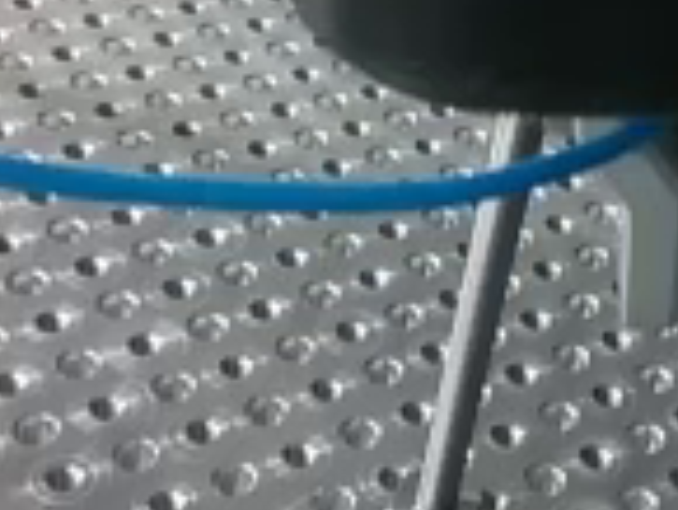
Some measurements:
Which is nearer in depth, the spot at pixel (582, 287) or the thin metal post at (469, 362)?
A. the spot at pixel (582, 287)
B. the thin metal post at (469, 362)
B.
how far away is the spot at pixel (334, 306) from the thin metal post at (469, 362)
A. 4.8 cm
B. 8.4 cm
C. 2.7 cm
B.
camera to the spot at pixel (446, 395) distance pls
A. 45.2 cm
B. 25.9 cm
B.
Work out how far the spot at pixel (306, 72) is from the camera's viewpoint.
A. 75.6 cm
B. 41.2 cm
B.
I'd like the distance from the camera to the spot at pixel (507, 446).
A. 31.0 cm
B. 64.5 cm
A.
